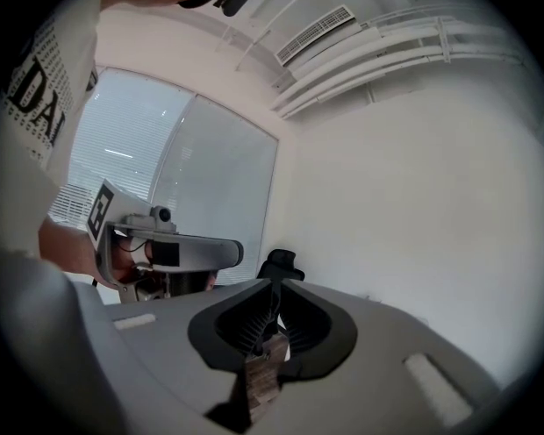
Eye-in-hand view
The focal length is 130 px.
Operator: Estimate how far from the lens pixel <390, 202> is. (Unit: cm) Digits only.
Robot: 82.6
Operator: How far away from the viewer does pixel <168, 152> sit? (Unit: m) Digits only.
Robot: 0.907
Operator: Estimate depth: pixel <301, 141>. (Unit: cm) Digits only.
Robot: 175.7
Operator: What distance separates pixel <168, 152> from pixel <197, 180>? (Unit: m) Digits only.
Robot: 0.370
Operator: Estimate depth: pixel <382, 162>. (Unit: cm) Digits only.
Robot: 88.7
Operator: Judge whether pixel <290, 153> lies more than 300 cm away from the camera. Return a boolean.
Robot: False
